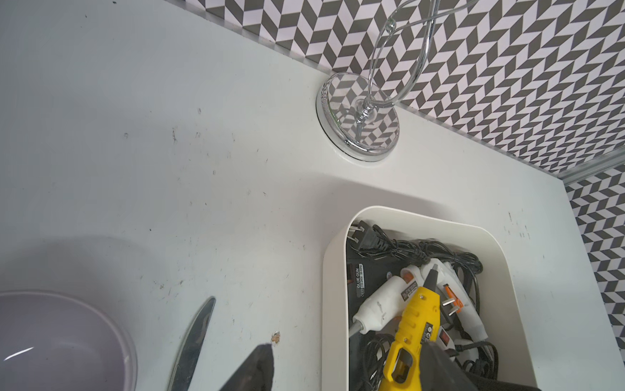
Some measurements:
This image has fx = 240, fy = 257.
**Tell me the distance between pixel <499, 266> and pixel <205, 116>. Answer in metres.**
They're about 0.441 m apart.

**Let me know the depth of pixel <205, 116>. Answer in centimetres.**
Close to 32.0 cm.

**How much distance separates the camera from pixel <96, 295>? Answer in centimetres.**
That's 21.7 cm.

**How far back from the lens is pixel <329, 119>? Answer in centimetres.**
It's 37.7 cm away.

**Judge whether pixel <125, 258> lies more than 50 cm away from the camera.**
no

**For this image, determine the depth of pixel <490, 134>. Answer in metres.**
Roughly 0.563 m from the viewpoint.

